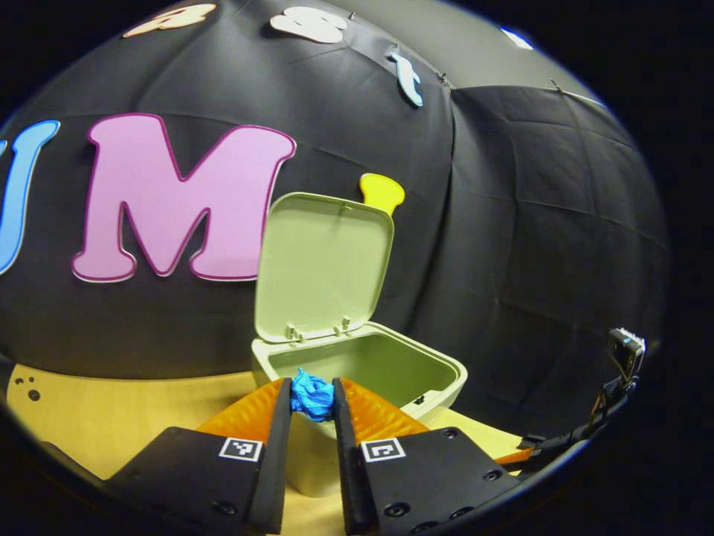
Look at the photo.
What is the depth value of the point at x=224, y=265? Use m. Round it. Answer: Its depth is about 0.36 metres.
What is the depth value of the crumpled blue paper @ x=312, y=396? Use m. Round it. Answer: Its depth is about 0.11 metres.
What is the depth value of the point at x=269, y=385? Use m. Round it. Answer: Its depth is about 0.12 metres.
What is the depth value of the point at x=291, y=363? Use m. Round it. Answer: Its depth is about 0.29 metres.
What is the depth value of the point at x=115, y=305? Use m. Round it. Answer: Its depth is about 0.23 metres.
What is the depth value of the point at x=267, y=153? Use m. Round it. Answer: Its depth is about 0.36 metres.
